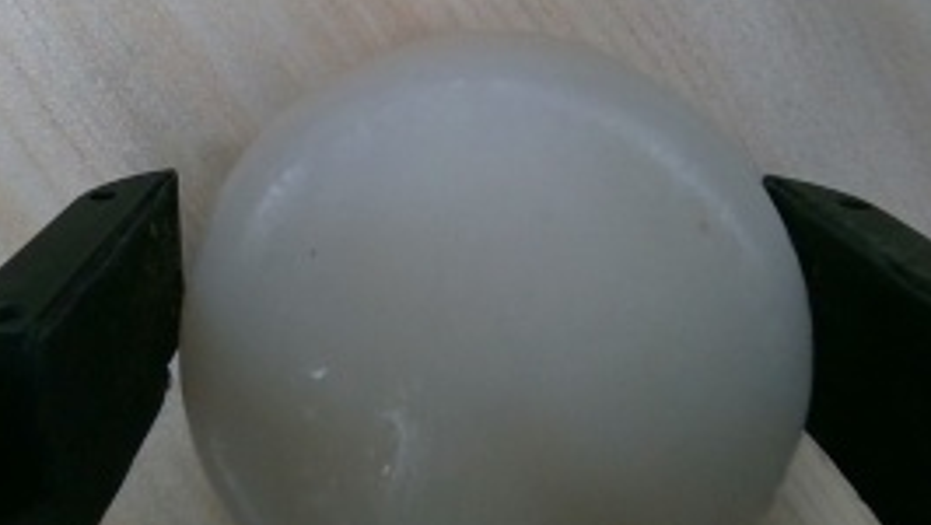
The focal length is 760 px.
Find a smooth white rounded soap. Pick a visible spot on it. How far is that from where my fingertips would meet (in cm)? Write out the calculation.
Where the fingertips would meet: pixel (447, 201), depth ≈ 11.2 cm
Smooth white rounded soap: pixel (498, 323), depth ≈ 6.2 cm
Ahead = object depth - fingertip depth = 6.2 - 11.2 = -5.0 cm
Right of the fingertips ≈ 0.0 cm
Down from the fingertips ≈ 0.7 cm
Straight-line distance = √(ahead² + right² + down²) = √((-5.0)² + 0.0² + 0.7²) = 5.0 cm
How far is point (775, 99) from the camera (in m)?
0.105
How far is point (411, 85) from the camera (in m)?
0.072
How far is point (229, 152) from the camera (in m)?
0.108
